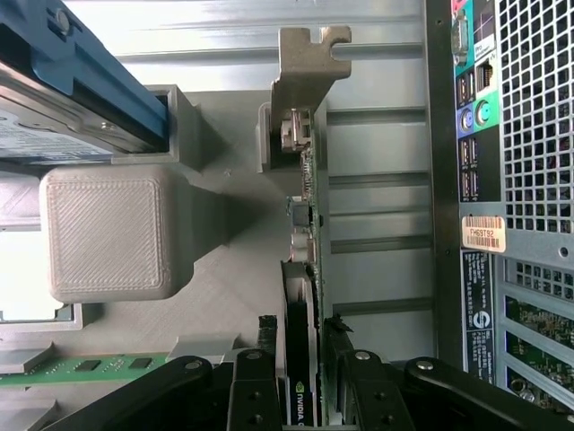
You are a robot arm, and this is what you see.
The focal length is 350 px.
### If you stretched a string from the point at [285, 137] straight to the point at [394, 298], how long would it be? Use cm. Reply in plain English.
The actual distance between the point at [285, 137] and the point at [394, 298] is close to 12.9 centimetres.

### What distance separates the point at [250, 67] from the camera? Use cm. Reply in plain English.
In this image, the depth of the point at [250, 67] is roughly 21.6 centimetres.

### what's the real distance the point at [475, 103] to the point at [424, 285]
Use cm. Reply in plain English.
The straight-line distance between the point at [475, 103] and the point at [424, 285] is 11.0 centimetres.

